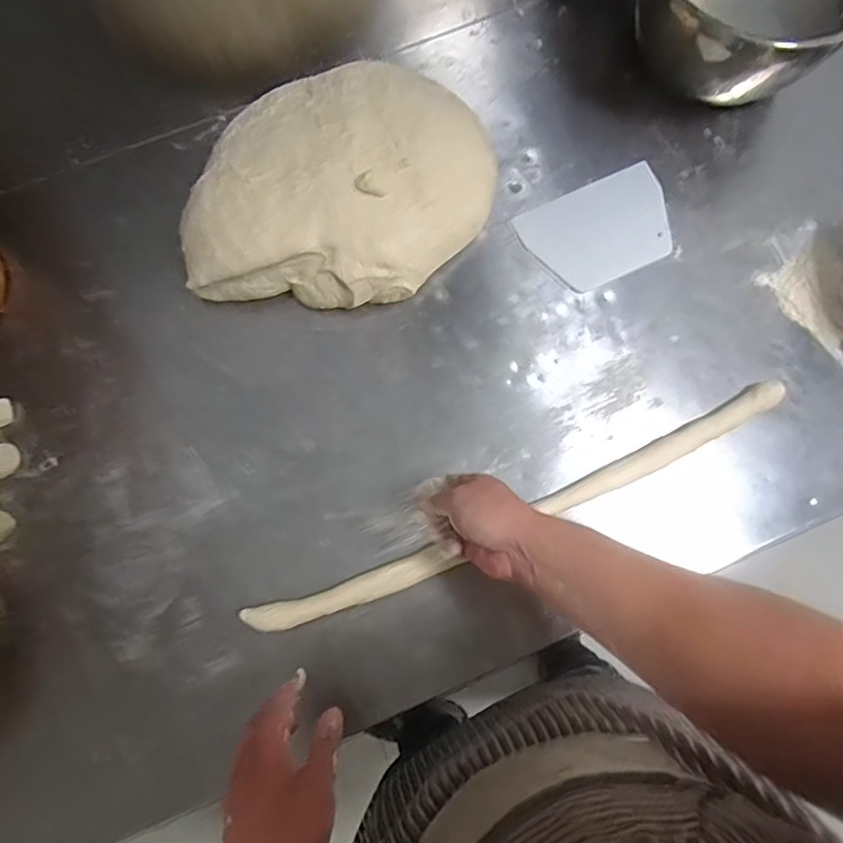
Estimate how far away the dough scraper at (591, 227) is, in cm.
68.9
